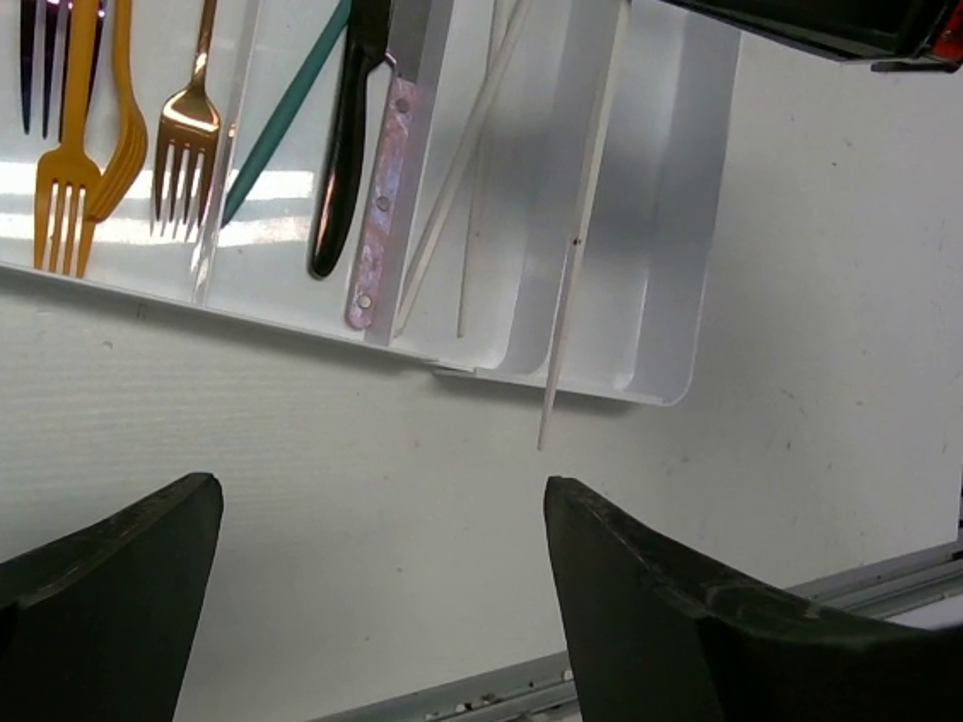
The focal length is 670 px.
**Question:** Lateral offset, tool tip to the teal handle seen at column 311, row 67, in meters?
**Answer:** 0.037 m to the left

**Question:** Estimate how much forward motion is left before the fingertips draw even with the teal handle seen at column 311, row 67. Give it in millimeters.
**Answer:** 223 mm

